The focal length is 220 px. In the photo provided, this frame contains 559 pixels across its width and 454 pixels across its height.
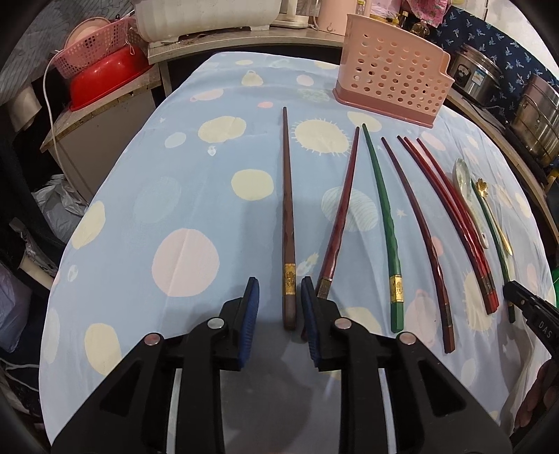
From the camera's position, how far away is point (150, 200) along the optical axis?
151 mm

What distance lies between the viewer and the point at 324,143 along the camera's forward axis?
0.683ft

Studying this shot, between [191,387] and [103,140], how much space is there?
58.7cm

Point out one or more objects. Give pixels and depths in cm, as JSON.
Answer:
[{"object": "brown chopstick", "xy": [288, 224], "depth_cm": 15.2}]

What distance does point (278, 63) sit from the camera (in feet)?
1.041

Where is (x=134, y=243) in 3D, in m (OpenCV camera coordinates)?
(-0.105, 0.012, 0.130)

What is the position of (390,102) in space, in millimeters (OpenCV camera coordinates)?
(169, -189, 257)

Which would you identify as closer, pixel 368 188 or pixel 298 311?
pixel 298 311

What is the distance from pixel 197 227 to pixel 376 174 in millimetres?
166

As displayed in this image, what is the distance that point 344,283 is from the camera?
0.133 meters

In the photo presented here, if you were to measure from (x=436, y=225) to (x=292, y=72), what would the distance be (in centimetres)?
32.9

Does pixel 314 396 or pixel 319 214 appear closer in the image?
pixel 314 396

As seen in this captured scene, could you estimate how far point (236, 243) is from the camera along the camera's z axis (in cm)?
14.1

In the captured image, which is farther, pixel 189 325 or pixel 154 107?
pixel 154 107

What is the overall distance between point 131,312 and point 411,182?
26.6cm

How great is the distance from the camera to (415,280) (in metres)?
0.137

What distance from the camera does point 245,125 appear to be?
0.212 metres

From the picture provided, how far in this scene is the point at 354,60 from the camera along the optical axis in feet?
0.709
